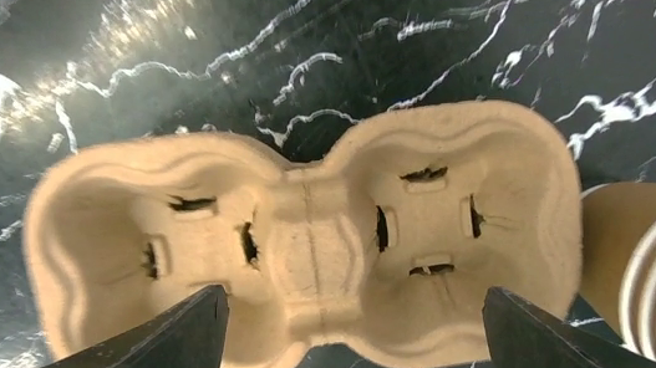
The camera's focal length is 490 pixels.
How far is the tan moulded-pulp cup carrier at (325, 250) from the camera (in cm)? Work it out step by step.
Actual span ≈ 21.4 cm
Endpoints: (33, 284), (580, 222)
Apparent span = √((580 − 33)² + (284 − 222)²) = 551 px
Distance from the camera = focal length × actual span ÷ apparent span = 490 × 21.4 ÷ 551 = 19.0 cm
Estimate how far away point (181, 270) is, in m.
0.226
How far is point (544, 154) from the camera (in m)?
0.192
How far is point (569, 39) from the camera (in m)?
0.247
